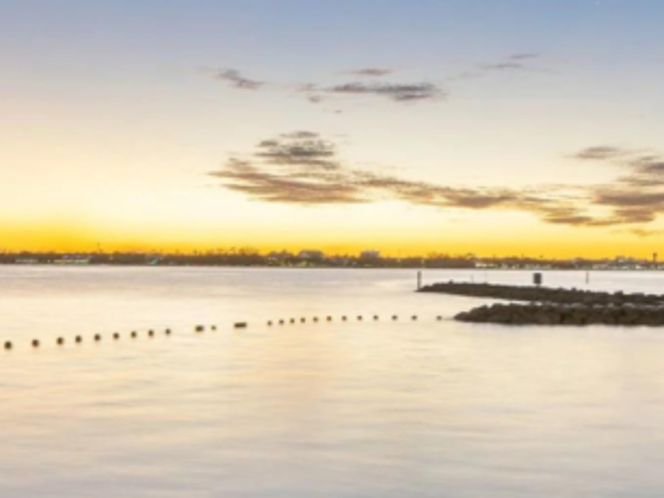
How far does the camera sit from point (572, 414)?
17512 mm

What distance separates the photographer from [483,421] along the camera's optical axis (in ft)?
54.9

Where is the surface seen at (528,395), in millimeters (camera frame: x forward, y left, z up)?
(20293, -4141, -3097)

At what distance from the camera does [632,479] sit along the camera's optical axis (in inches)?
465

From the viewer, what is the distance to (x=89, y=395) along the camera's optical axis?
2084cm

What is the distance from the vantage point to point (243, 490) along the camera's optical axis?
1139cm

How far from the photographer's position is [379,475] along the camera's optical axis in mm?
12197

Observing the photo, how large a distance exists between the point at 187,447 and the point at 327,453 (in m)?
2.16

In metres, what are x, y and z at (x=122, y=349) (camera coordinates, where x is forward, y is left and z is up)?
(32.58, 6.87, -3.38)

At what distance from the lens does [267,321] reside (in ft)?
158

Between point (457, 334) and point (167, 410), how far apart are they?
2177 cm

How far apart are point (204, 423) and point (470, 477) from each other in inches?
248

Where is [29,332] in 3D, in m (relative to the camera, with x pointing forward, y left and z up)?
(39.29, 11.91, -3.37)

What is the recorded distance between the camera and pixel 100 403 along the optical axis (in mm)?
19451

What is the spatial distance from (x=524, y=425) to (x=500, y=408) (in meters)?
2.16

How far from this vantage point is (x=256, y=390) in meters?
21.7

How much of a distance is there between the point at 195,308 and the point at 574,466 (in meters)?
49.3
